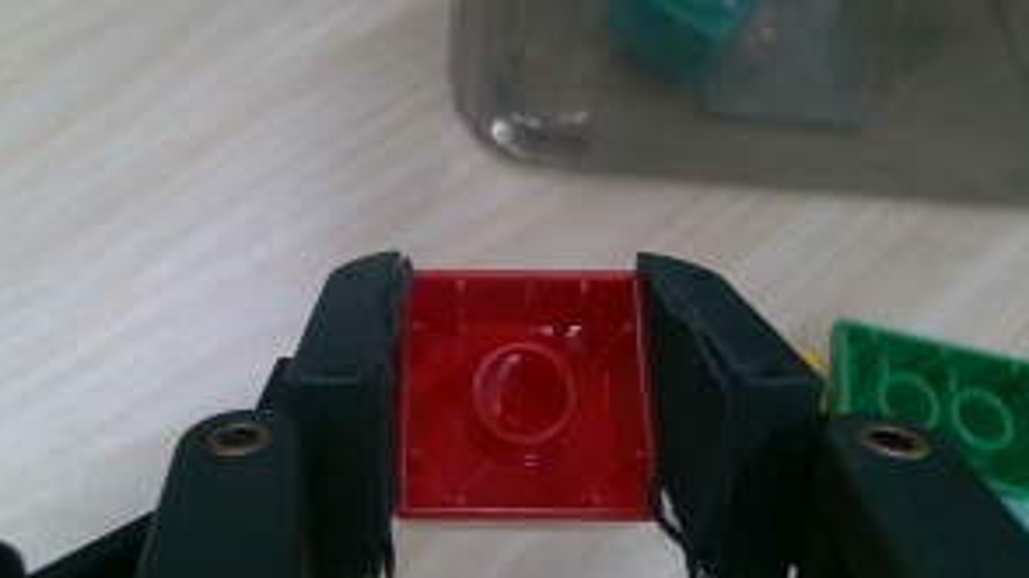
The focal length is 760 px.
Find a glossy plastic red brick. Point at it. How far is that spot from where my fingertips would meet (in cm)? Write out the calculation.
Where the fingertips would meet: pixel (519, 331), depth ≈ 11.4 cm
Glossy plastic red brick: pixel (519, 394), depth ≈ 10.0 cm
Forward = object depth - fingertip depth = 10.0 - 11.4 = -1.4 cm
Right of the fingertips ≈ -0.1 cm
Down from the fingertips ≈ 0.7 cm
Straight-line distance = √(forward² + right² + down²) = √((-1.4)² + (-0.1)² + 0.7²) = 1.6 cm
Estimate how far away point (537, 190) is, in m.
0.207
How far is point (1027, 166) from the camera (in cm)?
22.3
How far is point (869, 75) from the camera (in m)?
0.234
